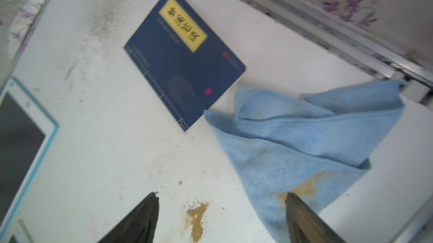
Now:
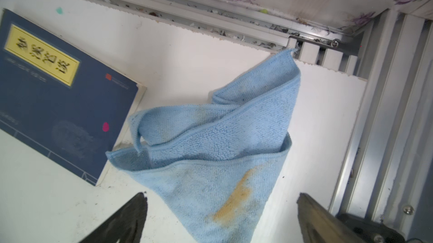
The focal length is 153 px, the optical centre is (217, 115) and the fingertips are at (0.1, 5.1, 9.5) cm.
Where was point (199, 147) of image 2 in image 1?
[285, 134]
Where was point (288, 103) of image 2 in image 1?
[382, 129]
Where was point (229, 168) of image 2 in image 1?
[309, 162]
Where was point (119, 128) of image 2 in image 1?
[218, 96]
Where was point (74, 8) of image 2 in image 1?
out of view
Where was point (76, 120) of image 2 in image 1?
[189, 78]
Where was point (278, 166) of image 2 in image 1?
[352, 181]
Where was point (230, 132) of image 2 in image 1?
[321, 132]
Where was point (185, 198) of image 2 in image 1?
[257, 170]
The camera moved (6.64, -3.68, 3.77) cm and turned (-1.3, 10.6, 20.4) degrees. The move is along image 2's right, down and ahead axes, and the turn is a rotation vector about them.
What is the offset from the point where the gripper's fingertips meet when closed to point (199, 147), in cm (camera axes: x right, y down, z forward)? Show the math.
In image 1: (285, 134)
Lens distortion: small
Without the rotation = (285, 134) rotated by (1.3, -10.6, -20.4) degrees = (255, 111)
Shift in x = 255 - 199 = 56 px
Pixels from centre = 255 - 217 = 38 px
Depth = (focal length · move right - pixels from centre · move ahead) / shift = (153 · 6.64 - 38 · 3.77) / 56 = (1015.92 - 143.26) / 56 = 872.66 / 56 = 15.6 cm
Right of the camera ≈ -1.9 cm
Down from the camera ≈ 3.1 cm
Offset = (right, down, depth) - fingertips = (-1.9, 3.1, 15.6) - (0.1, 5.1, 9.5) = (-2.0, -2.0, 6.1) cm
Between the fingers? no
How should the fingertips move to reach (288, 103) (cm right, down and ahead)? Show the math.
In image 1: (382, 129)
Lens distortion: small
Without the rotation = (382, 129) rotated by (1.3, -10.6, -20.4) degrees = (326, 79)
Shift in x = 326 - 288 = 38 px
Pixels from centre = 326 - 217 = 109 px
Depth = (focal length · move right - pixels from centre · move ahead) / shift = (153 · 6.64 - 109 · 3.77) / 38 = (1015.92 - 410.93) / 38 = 604.99 / 38 = 15.9 cm
Right of the camera ≈ 7.4 cm
Down from the camera ≈ -1.1 cm
Offset = (right, down, depth) - fingertips = (7.4, -1.1, 15.9) - (0.1, 5.1, 9.5) = (7.3, -6.2, 6.4) cm
Between the fingers? no
